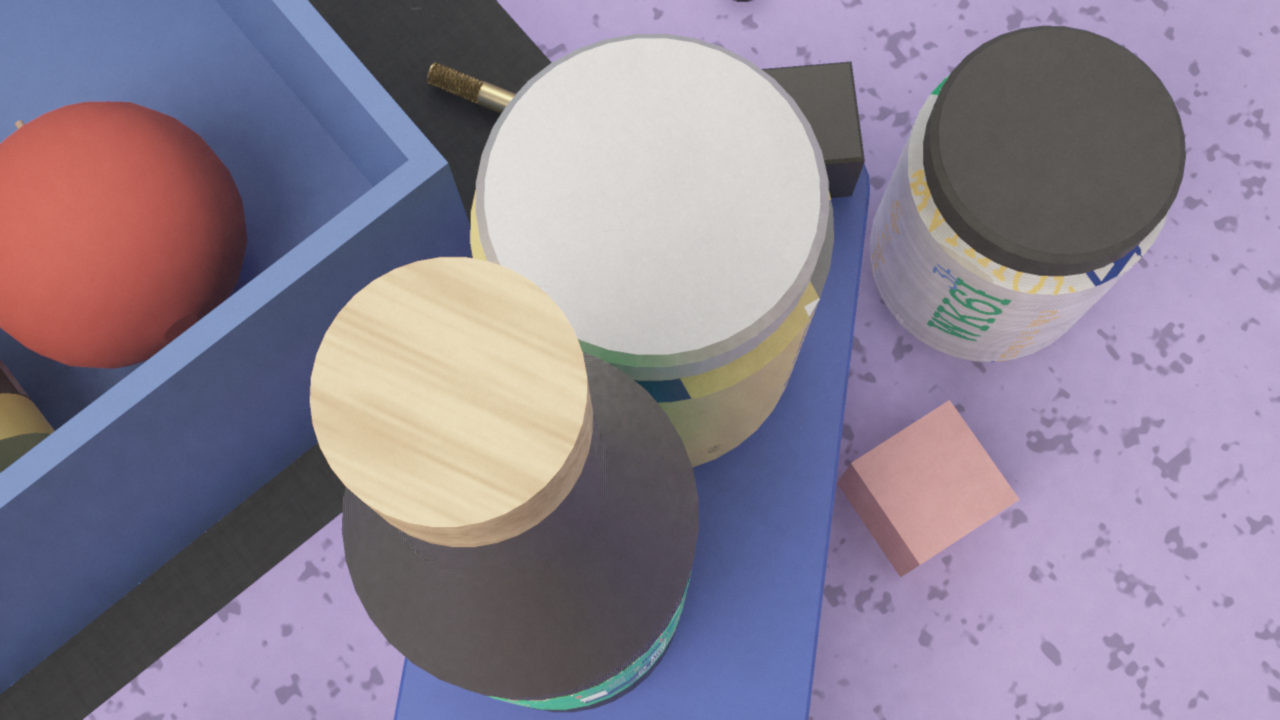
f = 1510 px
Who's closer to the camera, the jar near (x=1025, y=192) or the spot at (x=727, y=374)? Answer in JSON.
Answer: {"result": "spot at (x=727, y=374)"}
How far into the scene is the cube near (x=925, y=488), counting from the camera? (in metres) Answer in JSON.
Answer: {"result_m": 0.438}
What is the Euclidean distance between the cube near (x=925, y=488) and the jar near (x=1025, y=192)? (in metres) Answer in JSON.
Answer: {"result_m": 0.095}
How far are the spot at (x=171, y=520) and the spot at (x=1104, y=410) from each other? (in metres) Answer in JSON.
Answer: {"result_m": 0.288}
